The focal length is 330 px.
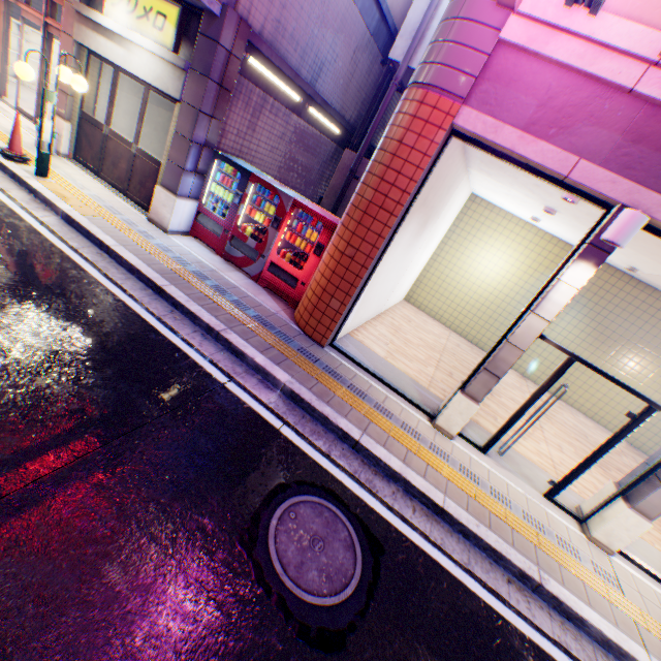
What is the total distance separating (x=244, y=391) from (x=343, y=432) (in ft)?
5.05

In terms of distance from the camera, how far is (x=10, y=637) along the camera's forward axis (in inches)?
78.7

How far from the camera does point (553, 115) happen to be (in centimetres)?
439

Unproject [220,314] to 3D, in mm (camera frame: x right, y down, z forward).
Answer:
(-1923, -280, 5777)

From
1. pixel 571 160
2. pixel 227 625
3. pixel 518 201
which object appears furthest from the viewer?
pixel 518 201

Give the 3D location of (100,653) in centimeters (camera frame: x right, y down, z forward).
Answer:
(-147, 206, 211)

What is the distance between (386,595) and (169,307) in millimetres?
5019

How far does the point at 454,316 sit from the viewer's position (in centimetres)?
1252

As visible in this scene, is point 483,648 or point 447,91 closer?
point 483,648

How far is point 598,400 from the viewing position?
36.8 ft

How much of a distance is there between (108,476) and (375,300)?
643cm

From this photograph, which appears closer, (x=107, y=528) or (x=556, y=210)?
(x=107, y=528)

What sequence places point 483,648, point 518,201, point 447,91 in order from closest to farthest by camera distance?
1. point 483,648
2. point 447,91
3. point 518,201

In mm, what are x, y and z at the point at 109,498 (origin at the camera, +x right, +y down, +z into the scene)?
(-1905, 1450, 2855)

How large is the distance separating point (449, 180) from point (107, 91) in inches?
356

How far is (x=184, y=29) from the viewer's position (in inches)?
255

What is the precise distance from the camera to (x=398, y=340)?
8953mm

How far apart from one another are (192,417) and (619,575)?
21.5 ft

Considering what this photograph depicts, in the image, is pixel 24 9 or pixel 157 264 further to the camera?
pixel 24 9

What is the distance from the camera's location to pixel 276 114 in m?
8.41

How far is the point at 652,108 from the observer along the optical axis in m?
4.00

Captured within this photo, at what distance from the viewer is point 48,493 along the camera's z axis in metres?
2.68

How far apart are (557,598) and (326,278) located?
18.2 feet
